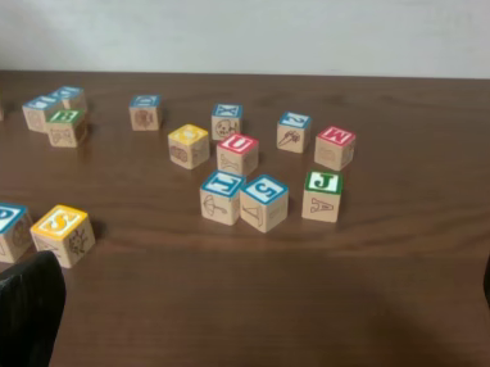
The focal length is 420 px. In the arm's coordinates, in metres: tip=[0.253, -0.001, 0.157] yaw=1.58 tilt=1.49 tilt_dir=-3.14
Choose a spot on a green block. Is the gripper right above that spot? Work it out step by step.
Green block: pixel (325, 182)
Spot straight below the gripper: below the image
Gap right in the image ~ 0.050 m
Gap up in the image ~ 0.223 m
Image right, in the arm's axes = (cos(yaw), sin(yaw)) = (cos(1.58), sin(1.58)) = (-0.009, 1.000)
Image up, in the arm's axes = (-sin(yaw), cos(yaw)) = (-1.000, -0.009)
Move = gap right * image right + gap up * image up = 0.050 * (-0.009, 1.000) + 0.223 * (-1.000, -0.009) = (-0.223, 0.048) m
New position = tip + move = (0.253, -0.001) + (-0.223, 0.048) = (0.030, 0.047) m
Length of the move = sqrt((-0.223)**2 + 0.048**2) = 0.228 m
Lined up (within 0.02 m)? 0.228 >= 0.02, so no
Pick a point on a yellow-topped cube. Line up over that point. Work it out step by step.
Yellow-topped cube: pixel (62, 230)
Spot straight below the gripper: below the image
Gap right in the image ~ -0.149 m
Gap up in the image ~ 0.163 m
Image right, in the arm's axes = (cos(yaw), sin(yaw)) = (cos(1.58), sin(1.58)) = (-0.009, 1.000)
Image up, in the arm's axes = (-sin(yaw), cos(yaw)) = (-1.000, -0.009)
Move = gap right * image right + gap up * image up = -0.149 * (-0.009, 1.000) + 0.163 * (-1.000, -0.009) = (-0.162, -0.150) m
New position = tip + move = (0.253, -0.001) + (-0.162, -0.150) = (0.091, -0.151) m
Length of the move = sqrt((-0.162)**2 + (-0.150)**2) = 0.221 m
Lined up already (within 0.02 m)? 0.221 >= 0.02, so no
